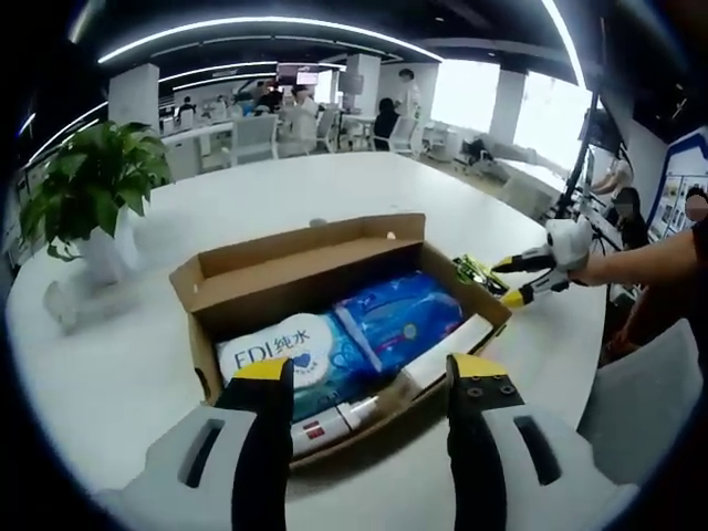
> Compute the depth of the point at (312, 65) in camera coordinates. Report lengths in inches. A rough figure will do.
Roughly 97 inches.
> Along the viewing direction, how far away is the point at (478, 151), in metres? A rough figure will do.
Roughly 3.93 metres.
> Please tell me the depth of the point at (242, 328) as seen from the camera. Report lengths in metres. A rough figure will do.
Roughly 0.21 metres.
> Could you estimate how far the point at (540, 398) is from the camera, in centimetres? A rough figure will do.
Roughly 20 centimetres.
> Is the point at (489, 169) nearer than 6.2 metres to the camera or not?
Yes.
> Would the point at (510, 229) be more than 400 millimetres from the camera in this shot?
Yes.
